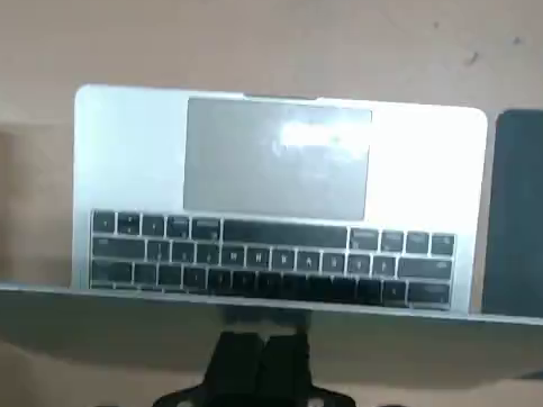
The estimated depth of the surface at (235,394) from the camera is eleven centimetres.
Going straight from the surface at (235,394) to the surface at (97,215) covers twenty-six centimetres.
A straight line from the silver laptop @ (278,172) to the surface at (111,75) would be fifteen centimetres long.
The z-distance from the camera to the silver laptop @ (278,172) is thirty-three centimetres.
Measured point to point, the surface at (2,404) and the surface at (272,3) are thirty-eight centimetres apart.
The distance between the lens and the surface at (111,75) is thirty-four centimetres.
